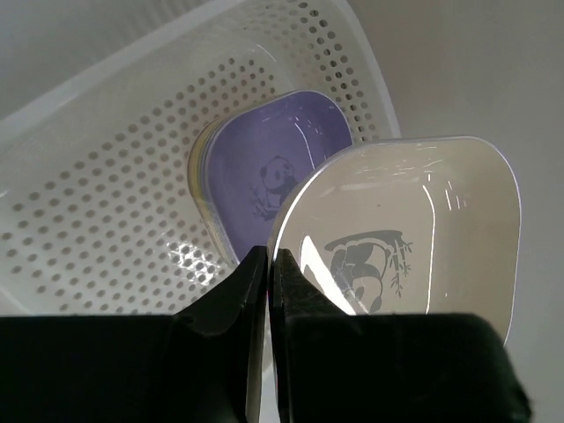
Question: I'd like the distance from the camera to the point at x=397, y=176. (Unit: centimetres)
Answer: 18.4 centimetres from the camera.

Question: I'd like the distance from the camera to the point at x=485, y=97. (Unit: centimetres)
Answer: 29.1 centimetres from the camera.

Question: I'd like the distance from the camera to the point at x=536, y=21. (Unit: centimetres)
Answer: 23.6 centimetres from the camera.

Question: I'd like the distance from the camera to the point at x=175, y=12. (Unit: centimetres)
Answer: 27.7 centimetres from the camera.

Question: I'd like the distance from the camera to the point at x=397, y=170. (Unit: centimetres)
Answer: 18.2 centimetres from the camera.

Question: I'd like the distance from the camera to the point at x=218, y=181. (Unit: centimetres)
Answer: 25.6 centimetres from the camera.

